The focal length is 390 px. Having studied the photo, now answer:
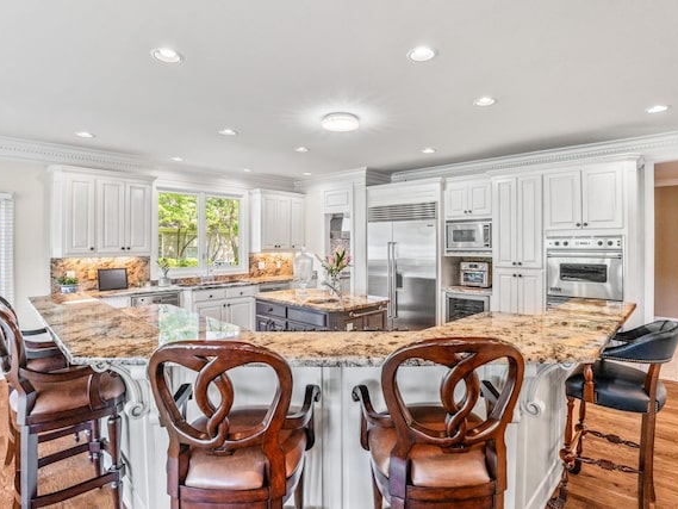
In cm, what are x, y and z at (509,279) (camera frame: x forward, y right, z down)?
(460, 202, 30)

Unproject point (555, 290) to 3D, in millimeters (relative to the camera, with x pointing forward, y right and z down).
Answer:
(4273, 2394, 394)

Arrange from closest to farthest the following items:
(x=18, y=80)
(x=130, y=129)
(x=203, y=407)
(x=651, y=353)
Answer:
(x=203, y=407), (x=651, y=353), (x=18, y=80), (x=130, y=129)

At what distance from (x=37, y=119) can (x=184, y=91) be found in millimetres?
1698

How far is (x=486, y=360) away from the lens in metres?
1.11

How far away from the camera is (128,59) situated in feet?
7.87

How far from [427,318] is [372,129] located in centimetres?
267

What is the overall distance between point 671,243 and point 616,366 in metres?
6.19

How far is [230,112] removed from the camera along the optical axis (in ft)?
11.0

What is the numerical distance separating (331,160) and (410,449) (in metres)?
4.51

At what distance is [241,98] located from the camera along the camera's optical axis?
3.04 metres

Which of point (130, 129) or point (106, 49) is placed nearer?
point (106, 49)

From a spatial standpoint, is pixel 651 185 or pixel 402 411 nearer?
pixel 402 411

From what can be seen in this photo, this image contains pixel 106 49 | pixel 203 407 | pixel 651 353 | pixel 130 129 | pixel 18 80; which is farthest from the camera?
pixel 130 129

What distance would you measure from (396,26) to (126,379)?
2065 millimetres

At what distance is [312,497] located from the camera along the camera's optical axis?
174 centimetres

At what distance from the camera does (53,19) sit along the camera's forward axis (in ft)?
6.63

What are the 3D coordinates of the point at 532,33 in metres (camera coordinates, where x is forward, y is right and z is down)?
(2.08, 1.04, -1.18)

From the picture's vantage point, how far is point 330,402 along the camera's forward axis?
1.70 meters

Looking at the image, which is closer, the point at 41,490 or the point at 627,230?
the point at 41,490

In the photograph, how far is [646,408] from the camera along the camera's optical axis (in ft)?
6.25

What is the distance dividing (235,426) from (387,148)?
3828 mm

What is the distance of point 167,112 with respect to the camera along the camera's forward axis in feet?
11.0
